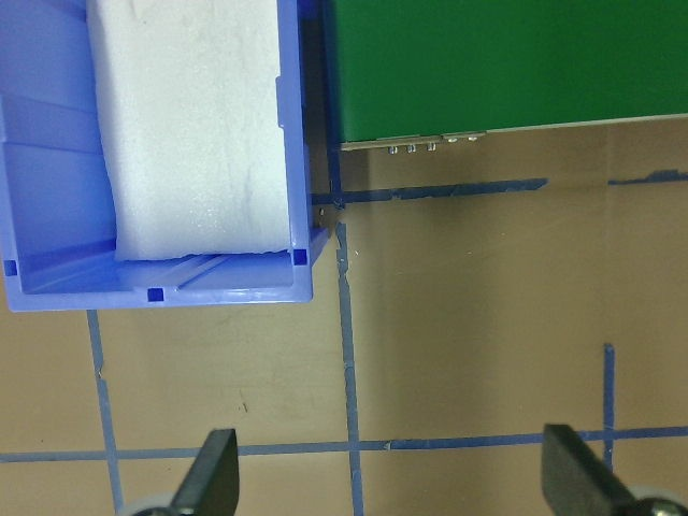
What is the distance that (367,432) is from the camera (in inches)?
18.89

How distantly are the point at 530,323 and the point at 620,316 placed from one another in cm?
8.2

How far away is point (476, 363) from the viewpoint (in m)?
0.466

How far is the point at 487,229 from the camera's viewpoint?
44.6 cm

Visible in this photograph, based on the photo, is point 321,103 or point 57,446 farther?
point 57,446

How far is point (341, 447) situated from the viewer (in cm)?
48.3

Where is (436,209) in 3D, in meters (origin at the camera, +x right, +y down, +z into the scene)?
(0.080, -0.045, 0.444)

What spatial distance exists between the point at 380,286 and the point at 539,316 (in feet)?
0.487

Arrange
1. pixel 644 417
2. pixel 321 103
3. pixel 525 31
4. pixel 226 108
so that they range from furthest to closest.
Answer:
pixel 644 417
pixel 321 103
pixel 226 108
pixel 525 31

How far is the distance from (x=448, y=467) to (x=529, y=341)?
0.145 meters

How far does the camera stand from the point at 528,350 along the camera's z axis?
46.2 cm

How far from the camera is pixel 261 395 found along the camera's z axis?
18.81 inches

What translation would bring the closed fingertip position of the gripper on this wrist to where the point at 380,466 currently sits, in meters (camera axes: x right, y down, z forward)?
(0.020, 0.143, 0.325)

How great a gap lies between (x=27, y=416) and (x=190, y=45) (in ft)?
1.276

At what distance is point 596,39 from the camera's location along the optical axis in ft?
1.145

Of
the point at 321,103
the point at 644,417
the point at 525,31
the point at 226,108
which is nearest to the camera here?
the point at 525,31

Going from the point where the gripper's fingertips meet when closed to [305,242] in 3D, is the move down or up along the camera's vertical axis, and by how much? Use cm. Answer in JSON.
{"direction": "up", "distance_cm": 6.8}

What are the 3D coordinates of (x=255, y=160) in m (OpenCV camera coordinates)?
(-0.075, -0.082, 0.410)

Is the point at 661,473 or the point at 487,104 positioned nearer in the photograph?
the point at 487,104

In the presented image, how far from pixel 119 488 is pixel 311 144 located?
39.0cm

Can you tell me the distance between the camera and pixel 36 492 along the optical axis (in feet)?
1.651

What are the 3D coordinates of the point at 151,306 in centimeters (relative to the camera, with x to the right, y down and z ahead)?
(-12.6, 3.0, 32.1)

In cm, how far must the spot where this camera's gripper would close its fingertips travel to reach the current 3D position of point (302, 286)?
16.6

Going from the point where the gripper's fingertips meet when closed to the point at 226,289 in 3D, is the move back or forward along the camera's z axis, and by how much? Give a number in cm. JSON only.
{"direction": "forward", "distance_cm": 15.8}

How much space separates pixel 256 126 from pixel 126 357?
254 millimetres

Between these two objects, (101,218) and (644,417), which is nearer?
(101,218)

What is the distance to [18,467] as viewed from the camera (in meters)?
0.500
